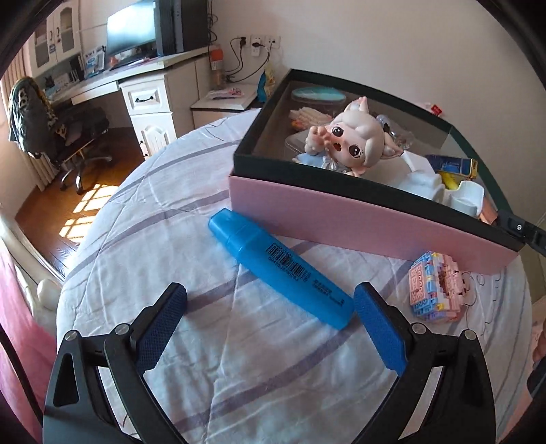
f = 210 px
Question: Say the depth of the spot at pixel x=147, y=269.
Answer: 11.8 cm

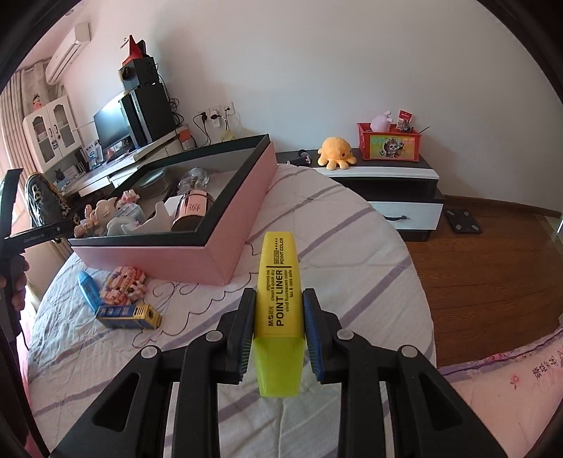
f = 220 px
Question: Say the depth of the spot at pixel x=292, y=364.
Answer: 9.2 cm

